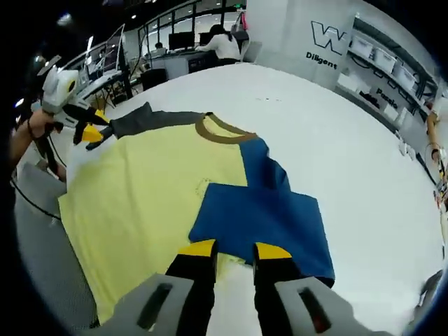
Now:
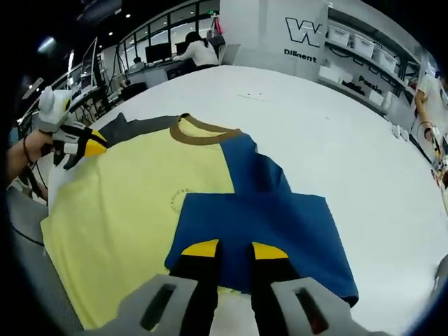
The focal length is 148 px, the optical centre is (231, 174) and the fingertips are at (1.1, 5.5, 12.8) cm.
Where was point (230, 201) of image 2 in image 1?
[243, 192]
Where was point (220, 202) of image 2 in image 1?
[235, 192]
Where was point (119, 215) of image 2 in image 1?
[146, 194]
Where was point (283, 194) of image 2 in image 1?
[283, 191]
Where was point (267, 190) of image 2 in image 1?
[272, 187]
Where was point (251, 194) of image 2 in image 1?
[260, 189]
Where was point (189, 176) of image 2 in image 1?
[210, 169]
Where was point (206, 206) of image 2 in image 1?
[224, 196]
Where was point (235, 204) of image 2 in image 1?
[246, 195]
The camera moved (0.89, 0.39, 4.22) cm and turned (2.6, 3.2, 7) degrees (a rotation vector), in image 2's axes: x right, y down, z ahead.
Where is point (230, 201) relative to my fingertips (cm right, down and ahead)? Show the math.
Match in image 1: (243, 192)
Lens distortion: small
Without the rotation = (243, 192) rotated by (-2.6, -3.2, -7) degrees = (237, 198)
Shift in x = 237 - 230 = 7 px, too small to triangulate
Depth by eye ≈ 14.6 cm
Right of the camera = (x - centre x) · depth / focal length = (230 - 231) · 14.6 / 148 = -0.1 cm
Down from the camera = (y - centre y) · depth / focal length = (201 - 174) · 14.6 / 148 = 2.7 cm
From the fingertips = (right, down, depth) - fingertips = (-0.1, 2.7, 14.6) - (1.1, 5.5, 12.8) = (-1.2, -2.8, 1.8) cm
Between the fingers? no
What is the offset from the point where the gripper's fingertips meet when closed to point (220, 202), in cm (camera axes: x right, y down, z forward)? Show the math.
Match in image 1: (235, 192)
Lens distortion: small
Without the rotation = (235, 192) rotated by (-2.6, -3.2, -7) degrees = (229, 199)
Shift in x = 229 - 220 = 9 px, too small to triangulate
Depth by eye ≈ 14.8 cm
Right of the camera = (x - centre x) · depth / focal length = (220 - 231) · 14.8 / 148 = -1.1 cm
Down from the camera = (y - centre y) · depth / focal length = (202 - 174) · 14.8 / 148 = 2.8 cm
From the fingertips = (right, down, depth) - fingertips = (-1.1, 2.8, 14.8) - (1.1, 5.5, 12.8) = (-2.2, -2.7, 2.0) cm
Between the fingers? no
